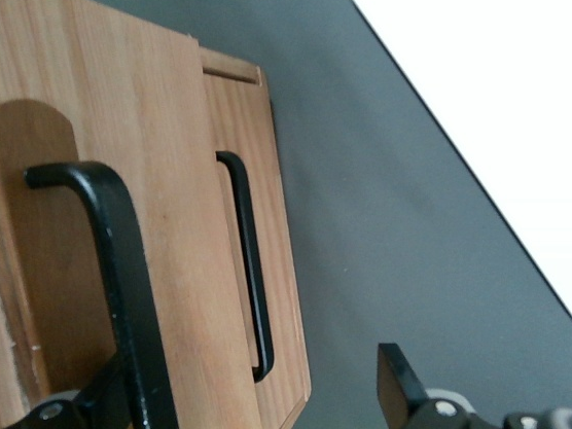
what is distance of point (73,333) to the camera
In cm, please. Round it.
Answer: 14 centimetres
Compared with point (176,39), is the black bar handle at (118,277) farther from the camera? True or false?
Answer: false
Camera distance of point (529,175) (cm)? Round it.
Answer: 31 centimetres
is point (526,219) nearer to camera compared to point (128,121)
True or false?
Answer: false
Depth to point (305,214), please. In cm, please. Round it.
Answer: 40 centimetres
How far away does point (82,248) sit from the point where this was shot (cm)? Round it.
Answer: 15 centimetres
